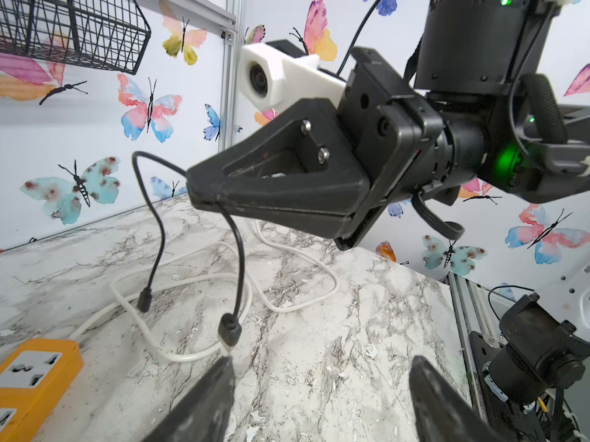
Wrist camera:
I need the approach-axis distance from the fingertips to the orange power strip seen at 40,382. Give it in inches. 3.1in
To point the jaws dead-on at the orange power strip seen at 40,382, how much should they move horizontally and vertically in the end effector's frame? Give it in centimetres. left by 25.6cm; down by 13.6cm
